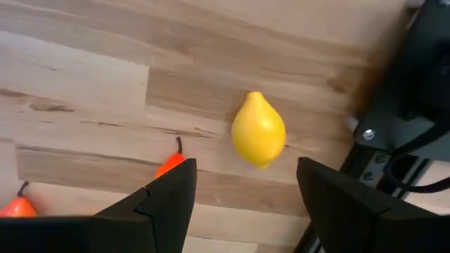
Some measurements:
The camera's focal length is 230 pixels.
How far should the jaws open to grab the lemon? Use m. 0.044
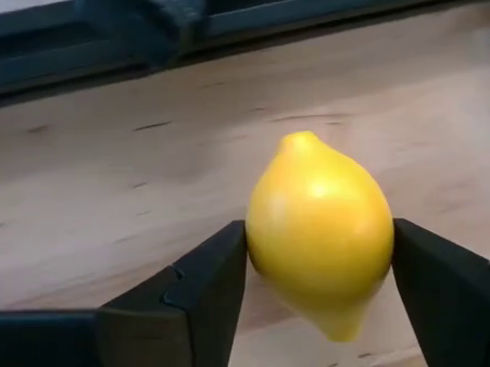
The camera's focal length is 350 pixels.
How far should the jaws open to grab the yellow lemon? Use m. 0.042
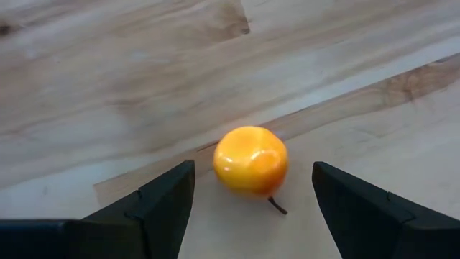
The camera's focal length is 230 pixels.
How far should the jaws open to grab the small orange fruit? Use m. 0.032
